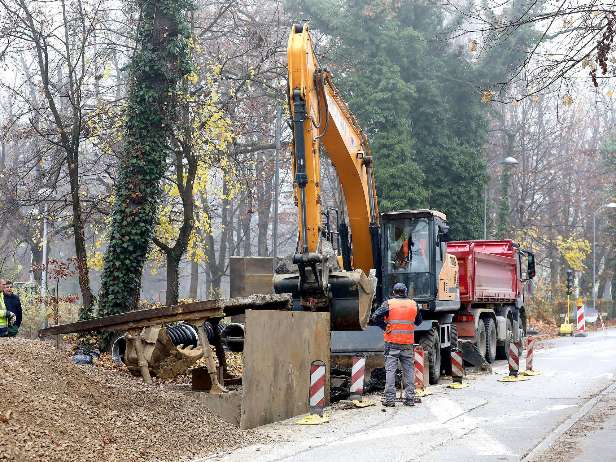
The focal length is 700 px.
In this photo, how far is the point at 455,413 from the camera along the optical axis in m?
10.6

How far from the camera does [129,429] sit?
304 inches

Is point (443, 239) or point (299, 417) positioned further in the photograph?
point (443, 239)

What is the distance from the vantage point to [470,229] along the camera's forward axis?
34848mm

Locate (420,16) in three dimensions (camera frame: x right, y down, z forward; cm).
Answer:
(565, -1075, 3531)

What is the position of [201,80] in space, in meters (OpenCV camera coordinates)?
(-4.31, -6.10, 28.45)

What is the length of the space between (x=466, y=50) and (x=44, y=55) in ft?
81.3

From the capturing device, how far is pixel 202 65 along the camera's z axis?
25817 millimetres

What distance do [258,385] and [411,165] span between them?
80.3 ft

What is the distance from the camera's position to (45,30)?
54.4 ft

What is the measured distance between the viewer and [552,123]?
48801 mm

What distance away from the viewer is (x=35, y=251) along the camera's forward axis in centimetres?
3144

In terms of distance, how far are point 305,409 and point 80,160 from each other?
1930cm

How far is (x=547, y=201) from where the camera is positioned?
178 feet

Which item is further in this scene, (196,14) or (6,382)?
(196,14)

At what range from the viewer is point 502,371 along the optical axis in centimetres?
1704

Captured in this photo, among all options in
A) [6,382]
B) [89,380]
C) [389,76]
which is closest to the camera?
[6,382]

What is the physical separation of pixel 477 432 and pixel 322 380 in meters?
2.20

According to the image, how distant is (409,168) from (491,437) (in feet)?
80.4

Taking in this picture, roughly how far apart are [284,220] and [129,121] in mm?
32442

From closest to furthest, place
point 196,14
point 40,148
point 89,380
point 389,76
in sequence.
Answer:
point 89,380
point 40,148
point 196,14
point 389,76

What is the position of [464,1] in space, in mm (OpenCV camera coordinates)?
(9082, -13313, 41085)

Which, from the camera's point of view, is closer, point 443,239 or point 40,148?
point 443,239
